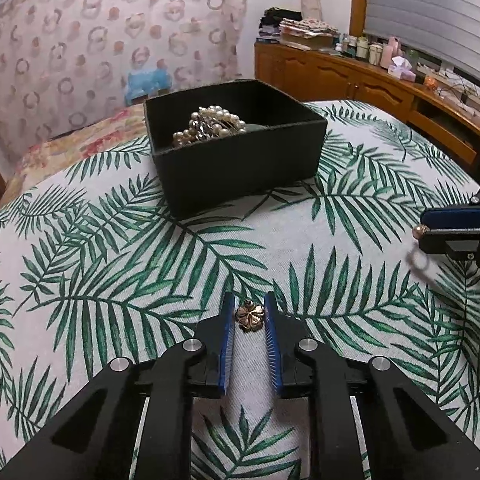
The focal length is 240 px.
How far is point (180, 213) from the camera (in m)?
0.17
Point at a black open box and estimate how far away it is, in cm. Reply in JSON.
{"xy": [246, 159], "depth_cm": 15.6}
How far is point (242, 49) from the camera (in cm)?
162.0
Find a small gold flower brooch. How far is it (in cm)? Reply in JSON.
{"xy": [249, 317], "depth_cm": 12.5}
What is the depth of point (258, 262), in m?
0.15
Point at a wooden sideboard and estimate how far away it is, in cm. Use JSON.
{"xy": [386, 89], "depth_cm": 91.6}
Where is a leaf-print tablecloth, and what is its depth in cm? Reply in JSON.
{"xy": [115, 255], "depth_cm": 15.1}
